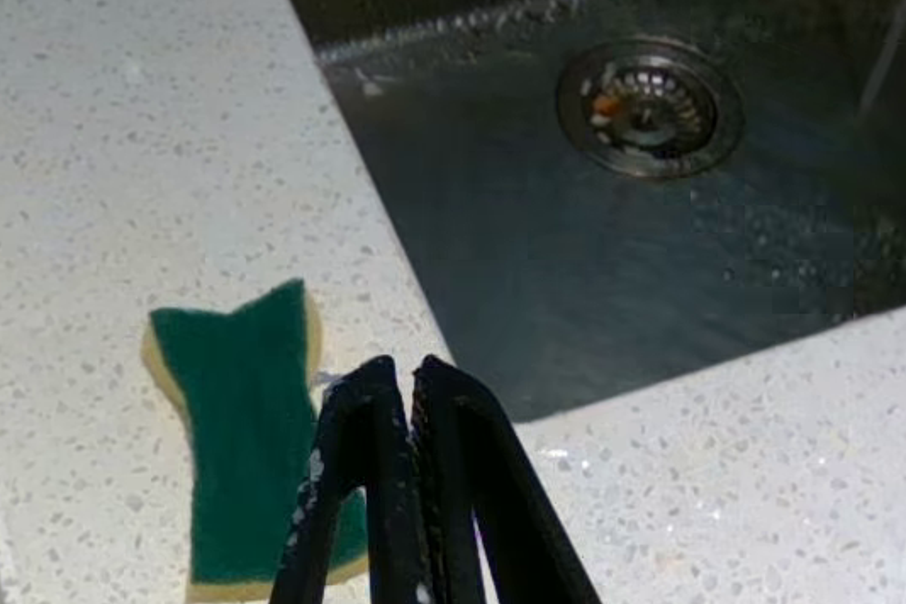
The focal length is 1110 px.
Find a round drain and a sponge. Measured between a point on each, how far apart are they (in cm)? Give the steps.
Round drain: at (645, 94), depth ≈ 71.2 cm
Sponge: at (231, 362), depth ≈ 35.0 cm
Gap in the image plane ≈ 31.4 cm
Depth gap = 71.2 − 35.0 = 36.2 cm
Straight-line distance = √(gap in the image plane² + depth gap²) = √(31.4² + 36.2²) = 47.9 cm
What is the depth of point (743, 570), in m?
0.32
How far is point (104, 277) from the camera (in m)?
0.37
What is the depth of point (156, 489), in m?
0.33
